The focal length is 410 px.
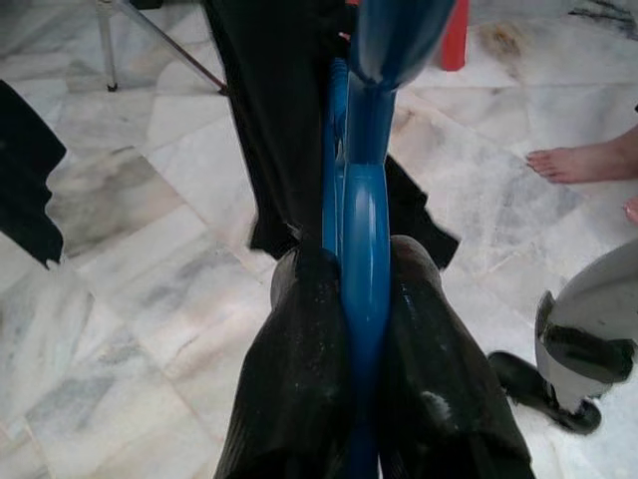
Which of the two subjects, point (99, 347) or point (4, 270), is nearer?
point (99, 347)

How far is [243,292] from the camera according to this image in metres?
0.901

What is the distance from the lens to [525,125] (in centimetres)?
102.0

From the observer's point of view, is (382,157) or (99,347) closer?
(382,157)

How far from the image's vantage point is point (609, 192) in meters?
0.911

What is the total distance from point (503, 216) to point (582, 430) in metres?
0.443

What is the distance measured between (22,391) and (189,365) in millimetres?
377

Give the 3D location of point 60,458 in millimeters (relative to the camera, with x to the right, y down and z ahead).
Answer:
(-521, 431, 795)

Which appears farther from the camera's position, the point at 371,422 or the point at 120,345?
the point at 120,345

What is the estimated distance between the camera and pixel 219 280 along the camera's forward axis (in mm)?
921

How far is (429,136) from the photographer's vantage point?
1042mm

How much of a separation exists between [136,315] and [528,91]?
1.120m

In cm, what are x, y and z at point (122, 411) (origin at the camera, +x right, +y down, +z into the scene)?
(-41.1, 34.9, 81.9)

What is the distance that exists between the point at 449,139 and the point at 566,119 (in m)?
0.291

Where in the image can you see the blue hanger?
(366, 230)

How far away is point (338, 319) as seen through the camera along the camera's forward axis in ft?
0.212

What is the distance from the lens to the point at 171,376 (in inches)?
32.92

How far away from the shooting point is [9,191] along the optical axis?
0.885 metres
